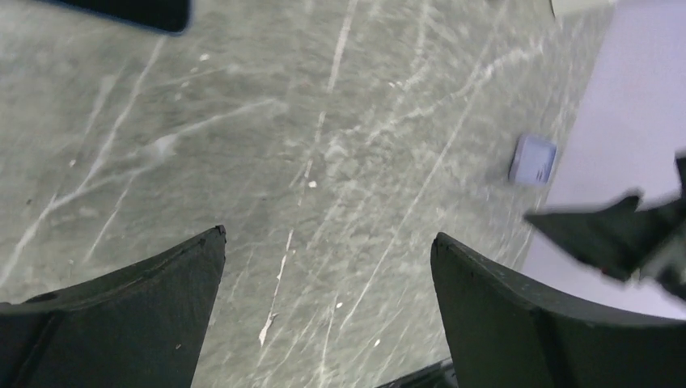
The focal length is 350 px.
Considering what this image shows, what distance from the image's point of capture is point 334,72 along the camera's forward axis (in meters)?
0.280

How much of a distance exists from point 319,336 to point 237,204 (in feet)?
0.592

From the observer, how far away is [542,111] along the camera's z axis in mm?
563

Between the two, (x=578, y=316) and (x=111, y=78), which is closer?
(x=578, y=316)

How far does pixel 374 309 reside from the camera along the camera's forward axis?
0.408m

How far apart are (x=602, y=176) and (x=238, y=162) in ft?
2.312

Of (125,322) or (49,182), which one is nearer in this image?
(125,322)

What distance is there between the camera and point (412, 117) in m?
0.359

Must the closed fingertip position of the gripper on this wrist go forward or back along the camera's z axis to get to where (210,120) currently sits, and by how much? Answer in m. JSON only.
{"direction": "forward", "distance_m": 0.079}

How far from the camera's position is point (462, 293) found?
10.9 cm

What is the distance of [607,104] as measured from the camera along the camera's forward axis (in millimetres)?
668

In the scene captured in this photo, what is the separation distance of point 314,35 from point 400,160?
157 millimetres

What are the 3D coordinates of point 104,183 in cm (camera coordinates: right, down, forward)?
(-13.7, -0.7, 19.9)

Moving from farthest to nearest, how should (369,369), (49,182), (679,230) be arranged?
(369,369), (679,230), (49,182)

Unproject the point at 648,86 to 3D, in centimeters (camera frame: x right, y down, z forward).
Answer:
(55.8, -19.9, 62.9)

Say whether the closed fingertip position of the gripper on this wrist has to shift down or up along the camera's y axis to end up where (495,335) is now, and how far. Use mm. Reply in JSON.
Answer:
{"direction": "down", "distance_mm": 17}

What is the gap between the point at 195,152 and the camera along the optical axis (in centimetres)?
22.8

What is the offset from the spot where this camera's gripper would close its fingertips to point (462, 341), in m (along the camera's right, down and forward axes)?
(0.044, 0.028, -0.040)

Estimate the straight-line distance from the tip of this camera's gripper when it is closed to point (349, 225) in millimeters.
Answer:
192

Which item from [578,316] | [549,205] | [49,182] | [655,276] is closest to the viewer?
[578,316]

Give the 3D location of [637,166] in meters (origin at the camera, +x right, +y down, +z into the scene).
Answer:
(0.536, -0.053, 0.625)

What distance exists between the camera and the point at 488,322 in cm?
9.1

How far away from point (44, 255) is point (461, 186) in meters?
0.422

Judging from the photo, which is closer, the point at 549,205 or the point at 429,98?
the point at 429,98

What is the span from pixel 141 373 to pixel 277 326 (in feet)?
0.789

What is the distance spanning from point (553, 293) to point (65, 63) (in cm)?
23.0

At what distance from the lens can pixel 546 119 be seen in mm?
586
